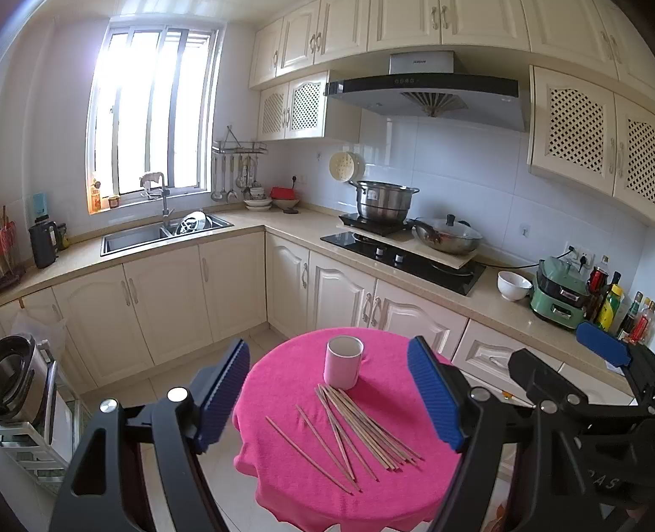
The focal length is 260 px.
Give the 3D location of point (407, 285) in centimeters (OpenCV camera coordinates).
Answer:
(29.7, 7.2, 93.7)

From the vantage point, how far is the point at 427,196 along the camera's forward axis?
135.7cm

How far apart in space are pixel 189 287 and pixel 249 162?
43.26 inches

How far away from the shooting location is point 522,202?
986mm

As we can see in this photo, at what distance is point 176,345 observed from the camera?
4.247 ft

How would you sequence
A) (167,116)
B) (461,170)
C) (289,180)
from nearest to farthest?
(461,170) < (167,116) < (289,180)

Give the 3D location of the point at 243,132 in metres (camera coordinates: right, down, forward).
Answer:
(-0.636, -1.017, 1.731)

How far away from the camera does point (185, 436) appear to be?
60 mm

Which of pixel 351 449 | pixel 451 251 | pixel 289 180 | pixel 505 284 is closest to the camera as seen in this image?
pixel 351 449

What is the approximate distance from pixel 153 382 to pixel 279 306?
37.16 inches

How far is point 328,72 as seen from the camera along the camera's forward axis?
1.21m

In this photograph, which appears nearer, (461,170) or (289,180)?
(461,170)

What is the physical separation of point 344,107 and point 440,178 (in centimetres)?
71.8

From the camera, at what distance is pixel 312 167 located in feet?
6.32

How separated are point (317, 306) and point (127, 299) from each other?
1.00m

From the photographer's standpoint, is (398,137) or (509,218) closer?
(509,218)

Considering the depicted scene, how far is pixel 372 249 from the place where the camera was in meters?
1.23

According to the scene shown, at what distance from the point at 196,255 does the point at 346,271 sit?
77.6 cm

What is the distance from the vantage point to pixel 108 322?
941 mm

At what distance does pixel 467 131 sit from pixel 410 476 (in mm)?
1436

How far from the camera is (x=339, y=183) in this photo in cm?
178.4

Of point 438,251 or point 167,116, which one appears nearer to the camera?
point 438,251

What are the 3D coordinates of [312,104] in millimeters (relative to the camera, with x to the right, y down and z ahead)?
(-91, -985, 1373)
